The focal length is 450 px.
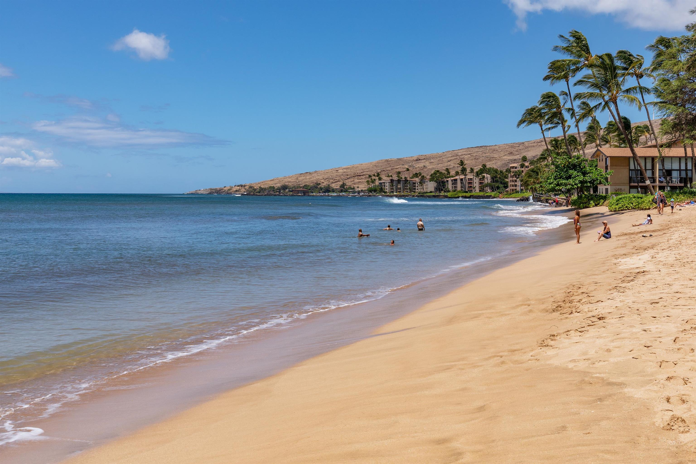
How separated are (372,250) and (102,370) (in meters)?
17.4

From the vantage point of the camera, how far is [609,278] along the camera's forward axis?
963 centimetres

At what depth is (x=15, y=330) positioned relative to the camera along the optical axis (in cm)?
957

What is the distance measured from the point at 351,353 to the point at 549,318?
10.6 feet

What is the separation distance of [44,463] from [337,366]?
11.4 ft

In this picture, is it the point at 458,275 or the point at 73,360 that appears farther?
the point at 458,275

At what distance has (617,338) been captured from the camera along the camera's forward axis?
5.53 m

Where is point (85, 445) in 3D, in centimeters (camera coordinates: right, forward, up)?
(-280, 482, -228)

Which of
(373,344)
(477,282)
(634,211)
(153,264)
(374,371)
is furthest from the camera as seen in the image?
(634,211)

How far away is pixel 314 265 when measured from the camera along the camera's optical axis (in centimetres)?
1867

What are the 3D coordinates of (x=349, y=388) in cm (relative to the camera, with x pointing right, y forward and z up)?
(2, 540, -186)

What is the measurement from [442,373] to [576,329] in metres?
2.25

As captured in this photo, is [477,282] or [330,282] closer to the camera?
[477,282]

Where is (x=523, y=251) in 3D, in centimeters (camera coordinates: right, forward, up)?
(795, 2053, -88)

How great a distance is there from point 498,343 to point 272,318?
5.71 meters

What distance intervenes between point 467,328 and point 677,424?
402cm

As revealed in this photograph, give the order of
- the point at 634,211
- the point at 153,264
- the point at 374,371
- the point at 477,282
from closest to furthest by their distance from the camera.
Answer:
the point at 374,371, the point at 477,282, the point at 153,264, the point at 634,211

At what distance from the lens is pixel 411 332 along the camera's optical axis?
26.0ft

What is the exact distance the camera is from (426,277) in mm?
15508

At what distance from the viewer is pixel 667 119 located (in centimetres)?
3859

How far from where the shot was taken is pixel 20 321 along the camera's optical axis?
1030cm

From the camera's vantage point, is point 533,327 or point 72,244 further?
point 72,244

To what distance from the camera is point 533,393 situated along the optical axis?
439 cm
